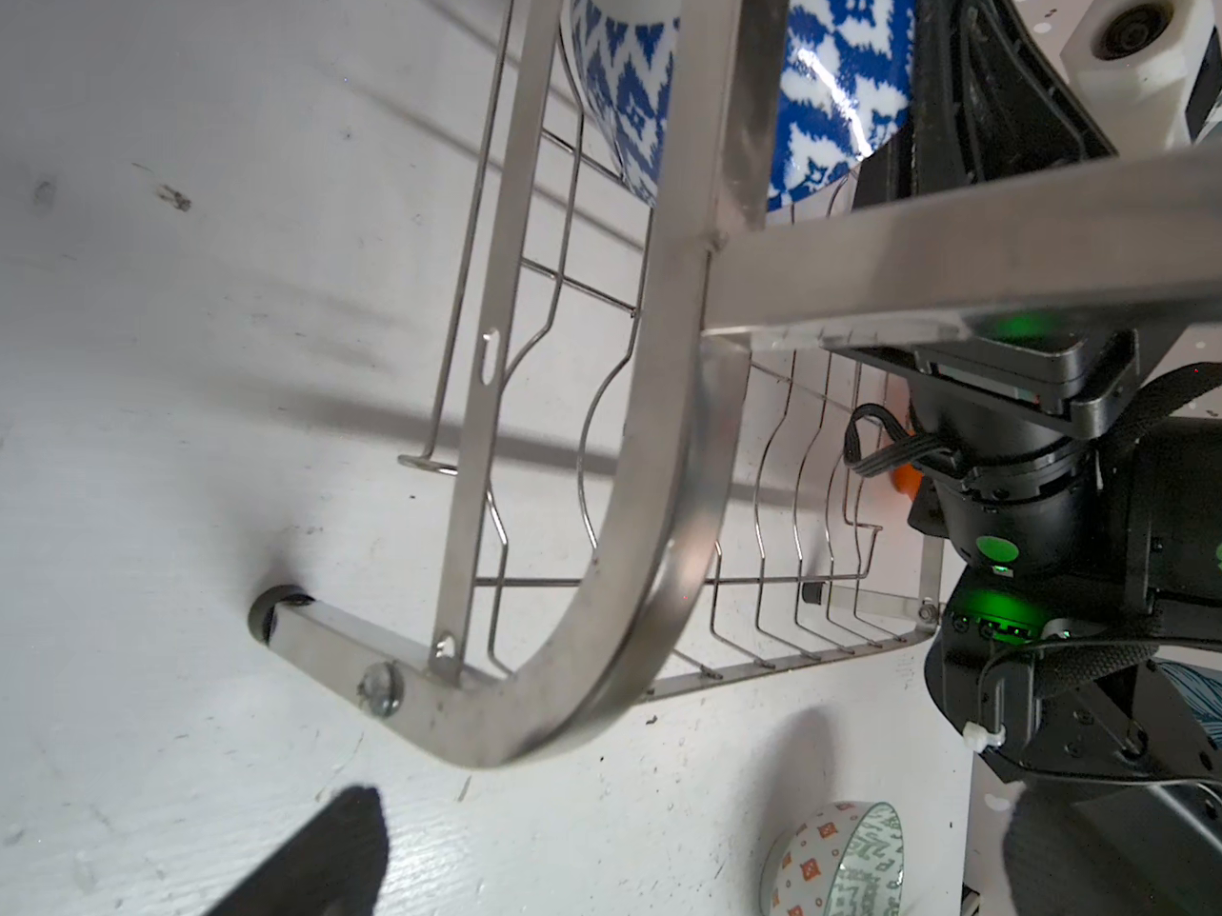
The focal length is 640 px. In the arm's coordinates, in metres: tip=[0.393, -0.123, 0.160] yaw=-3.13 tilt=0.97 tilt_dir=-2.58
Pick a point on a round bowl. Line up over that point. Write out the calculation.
Round bowl: at (840, 37)
Where the gripper would land: (286, 632)
Gap right in the picture ≈ 0.059 m
Gap up in the picture ≈ 0.133 m
Picture right, in the arm's axes = (cos(yaw), sin(yaw)) = (cos(-3.13), sin(-3.13)) = (-1.000, -0.012)
Picture up, in the arm's axes = (-sin(yaw), cos(yaw)) = (0.012, -1.000)
Move = gap right × picture right + gap up × picture up = 0.059 × (-1.000, -0.012) + 0.133 × (0.012, -1.000) = (-0.057, -0.134) m
Target = tip + move = (0.393, -0.123) + (-0.057, -0.134) = (0.336, -0.257) m
Length of the move = √((-0.057)² + (-0.134)²) = 0.146 m
Lined up before moving (within 0.02 m)? 0.146 ≥ 0.02, so no
